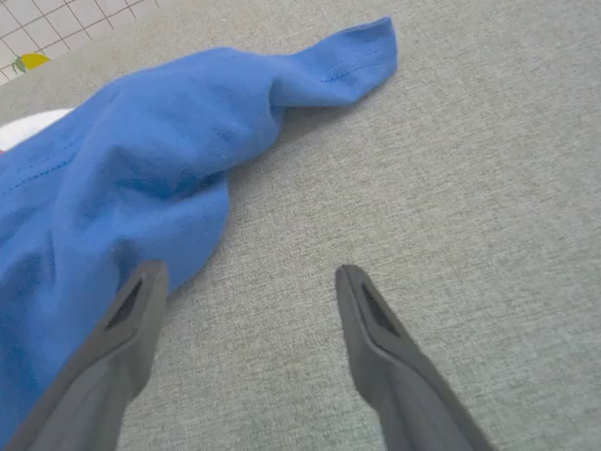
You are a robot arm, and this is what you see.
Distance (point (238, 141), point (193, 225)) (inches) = 1.5
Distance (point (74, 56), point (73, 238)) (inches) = 9.8
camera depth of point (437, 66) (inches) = 8.3
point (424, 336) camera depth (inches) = 5.7
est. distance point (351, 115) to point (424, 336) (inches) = 4.1
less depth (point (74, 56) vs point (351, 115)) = point (351, 115)
